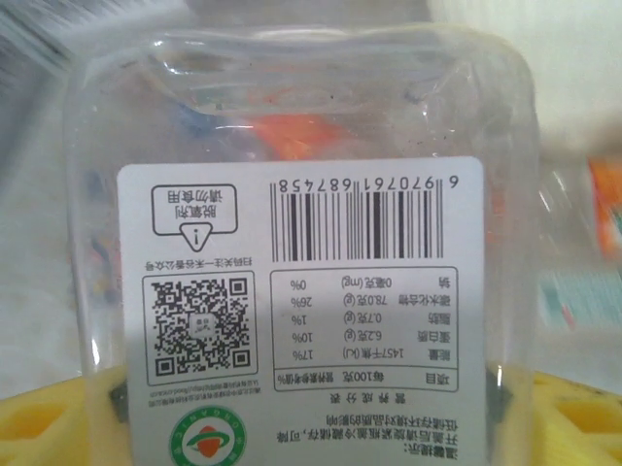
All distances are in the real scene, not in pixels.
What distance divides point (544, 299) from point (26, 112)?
82.0 cm

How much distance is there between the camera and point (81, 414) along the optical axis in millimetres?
69

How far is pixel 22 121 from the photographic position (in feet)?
2.17

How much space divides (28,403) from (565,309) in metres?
0.28

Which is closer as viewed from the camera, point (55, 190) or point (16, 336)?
point (16, 336)

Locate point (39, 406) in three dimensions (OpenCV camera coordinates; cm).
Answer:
(-4.9, 3.1, 6.8)

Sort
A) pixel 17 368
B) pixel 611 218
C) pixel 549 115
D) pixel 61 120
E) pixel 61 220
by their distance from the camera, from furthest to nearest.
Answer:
pixel 61 120
pixel 61 220
pixel 17 368
pixel 549 115
pixel 611 218

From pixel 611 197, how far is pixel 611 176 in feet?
0.04

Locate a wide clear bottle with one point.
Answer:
(302, 146)

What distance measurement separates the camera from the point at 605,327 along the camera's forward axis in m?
0.24

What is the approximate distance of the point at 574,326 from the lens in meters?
0.24

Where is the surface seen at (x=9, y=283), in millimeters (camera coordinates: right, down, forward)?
(-387, 60, 485)

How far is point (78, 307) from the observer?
422mm

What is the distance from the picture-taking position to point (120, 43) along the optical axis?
23.51 inches

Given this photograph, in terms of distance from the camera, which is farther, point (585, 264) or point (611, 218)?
point (585, 264)

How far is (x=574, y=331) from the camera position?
24.3 centimetres

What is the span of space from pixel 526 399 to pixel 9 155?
810 mm

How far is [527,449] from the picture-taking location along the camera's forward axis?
6.1 cm
